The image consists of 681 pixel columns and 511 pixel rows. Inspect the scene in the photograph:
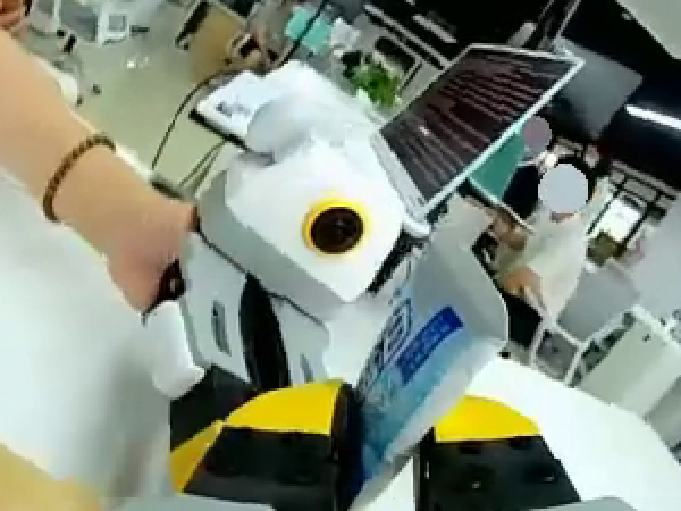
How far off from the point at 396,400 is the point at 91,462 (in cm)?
18.6

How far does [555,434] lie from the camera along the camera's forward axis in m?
0.532

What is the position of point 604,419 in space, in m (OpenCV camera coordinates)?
(0.429, 0.295, 0.687)

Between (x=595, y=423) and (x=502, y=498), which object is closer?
(x=502, y=498)

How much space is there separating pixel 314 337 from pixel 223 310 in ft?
0.167

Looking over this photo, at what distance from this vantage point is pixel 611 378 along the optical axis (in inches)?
108.06

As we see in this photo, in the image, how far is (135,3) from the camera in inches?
84.73

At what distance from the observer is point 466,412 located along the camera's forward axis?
9.2cm

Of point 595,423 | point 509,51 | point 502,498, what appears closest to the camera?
point 502,498

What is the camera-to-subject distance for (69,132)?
0.788 feet

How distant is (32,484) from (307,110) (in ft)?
0.643

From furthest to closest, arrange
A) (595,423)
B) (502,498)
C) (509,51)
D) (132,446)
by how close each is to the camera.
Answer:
(595,423) → (509,51) → (132,446) → (502,498)

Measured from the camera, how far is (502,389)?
1.851 feet

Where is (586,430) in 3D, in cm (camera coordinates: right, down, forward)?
(34.3, 26.9, 59.7)

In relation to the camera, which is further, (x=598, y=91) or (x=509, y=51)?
(x=598, y=91)

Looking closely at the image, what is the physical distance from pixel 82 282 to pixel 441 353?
0.944ft

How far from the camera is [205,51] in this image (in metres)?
4.369

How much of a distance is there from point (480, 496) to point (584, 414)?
2.327 feet

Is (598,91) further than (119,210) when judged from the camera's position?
Yes

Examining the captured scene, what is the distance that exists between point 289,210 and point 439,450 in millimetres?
124

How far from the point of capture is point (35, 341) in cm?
22.8

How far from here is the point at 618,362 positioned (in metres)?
2.768

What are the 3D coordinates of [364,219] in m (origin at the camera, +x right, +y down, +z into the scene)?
(0.010, -0.015, 0.193)
